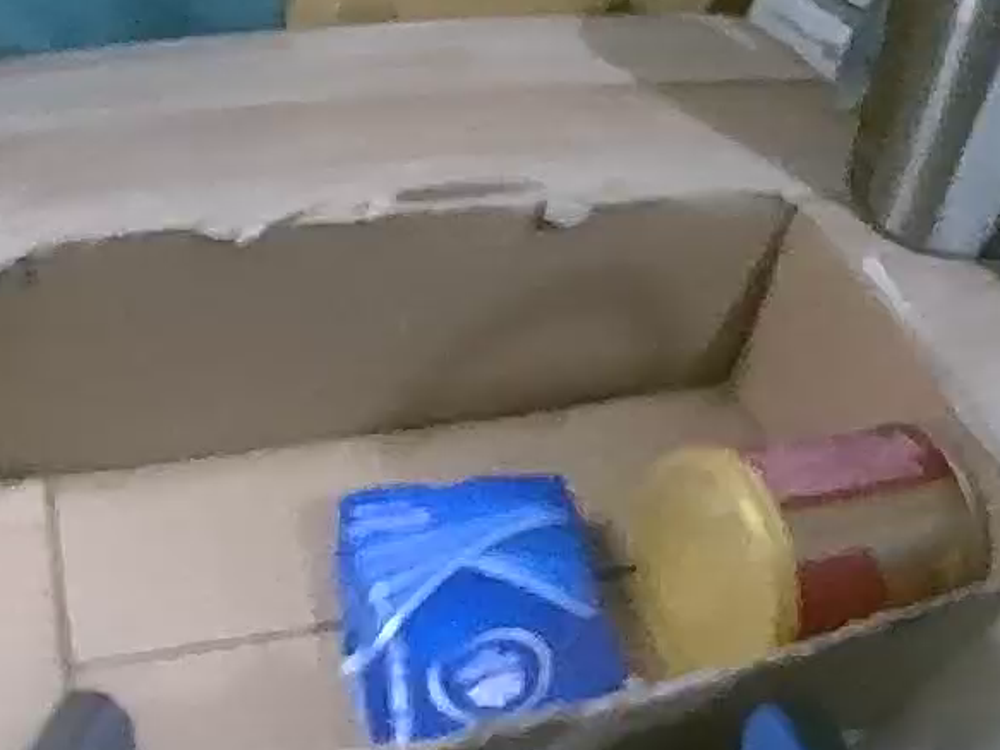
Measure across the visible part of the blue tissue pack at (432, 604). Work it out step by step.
True size ≈ 5.7 cm
Edge pixels: (343, 628), (594, 563)
Size in pixels = √((594 − 343)² + (628 − 563)²) = 259 px
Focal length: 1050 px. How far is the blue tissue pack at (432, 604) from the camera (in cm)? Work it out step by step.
Distance = focal length × true size ÷ size in pixels = 1050 × 5.7 ÷ 259 = 23.1 cm
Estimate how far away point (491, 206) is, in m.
0.23
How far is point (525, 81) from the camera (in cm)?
44.1
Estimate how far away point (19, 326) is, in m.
0.21
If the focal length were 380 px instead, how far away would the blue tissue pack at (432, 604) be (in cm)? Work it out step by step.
Distance = focal length × true size ÷ size in pixels = 380 × 5.7 ÷ 259 = 8.4 cm
